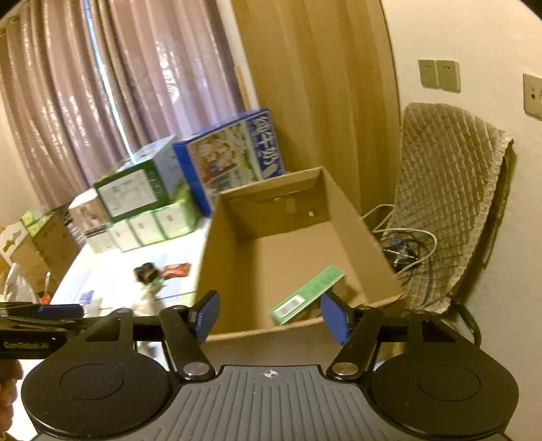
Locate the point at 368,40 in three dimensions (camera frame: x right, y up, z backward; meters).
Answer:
(0.328, 0.646, -0.614)

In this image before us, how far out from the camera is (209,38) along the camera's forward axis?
114.4cm

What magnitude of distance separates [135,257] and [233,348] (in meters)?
0.523

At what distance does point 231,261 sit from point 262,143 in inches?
15.47

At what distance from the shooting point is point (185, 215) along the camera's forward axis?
627mm

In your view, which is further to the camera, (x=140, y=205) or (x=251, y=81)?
(x=251, y=81)

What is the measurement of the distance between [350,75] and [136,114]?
1.295 metres

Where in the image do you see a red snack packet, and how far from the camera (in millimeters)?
[176,270], 523 millimeters

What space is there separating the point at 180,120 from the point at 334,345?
1.541 meters

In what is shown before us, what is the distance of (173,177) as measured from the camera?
2.149 ft

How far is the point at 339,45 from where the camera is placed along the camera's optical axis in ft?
2.039

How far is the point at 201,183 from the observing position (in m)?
0.607

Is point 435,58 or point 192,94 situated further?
point 192,94

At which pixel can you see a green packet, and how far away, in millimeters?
(310,293), 331 millimeters

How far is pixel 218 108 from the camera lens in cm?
142.5

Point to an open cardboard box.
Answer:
(349, 221)

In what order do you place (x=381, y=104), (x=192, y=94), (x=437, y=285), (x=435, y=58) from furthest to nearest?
(x=192, y=94) > (x=381, y=104) > (x=437, y=285) > (x=435, y=58)

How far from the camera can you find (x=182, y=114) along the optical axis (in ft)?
4.478

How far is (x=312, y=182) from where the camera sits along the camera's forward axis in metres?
0.488

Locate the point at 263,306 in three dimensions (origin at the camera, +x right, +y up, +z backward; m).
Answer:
(-0.011, -0.118, -0.409)
